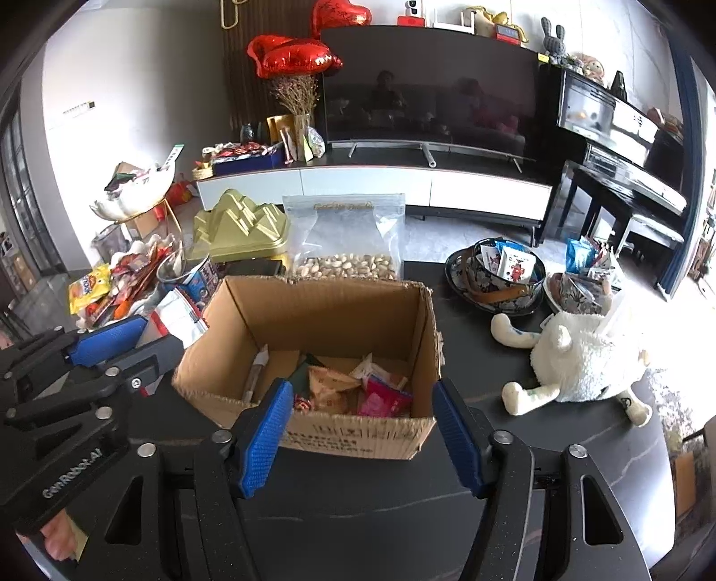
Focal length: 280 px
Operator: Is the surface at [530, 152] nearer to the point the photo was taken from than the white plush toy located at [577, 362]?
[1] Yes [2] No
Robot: [2]
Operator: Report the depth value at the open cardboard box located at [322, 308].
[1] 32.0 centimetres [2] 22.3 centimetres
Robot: [1]
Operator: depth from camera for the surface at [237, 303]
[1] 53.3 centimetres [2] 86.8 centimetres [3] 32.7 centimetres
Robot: [3]
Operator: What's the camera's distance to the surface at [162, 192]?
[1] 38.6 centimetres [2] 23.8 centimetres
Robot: [1]
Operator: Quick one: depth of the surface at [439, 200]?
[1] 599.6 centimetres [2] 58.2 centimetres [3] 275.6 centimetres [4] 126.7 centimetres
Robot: [4]
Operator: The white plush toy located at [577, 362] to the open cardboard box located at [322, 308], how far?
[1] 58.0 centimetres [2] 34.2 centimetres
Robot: [2]
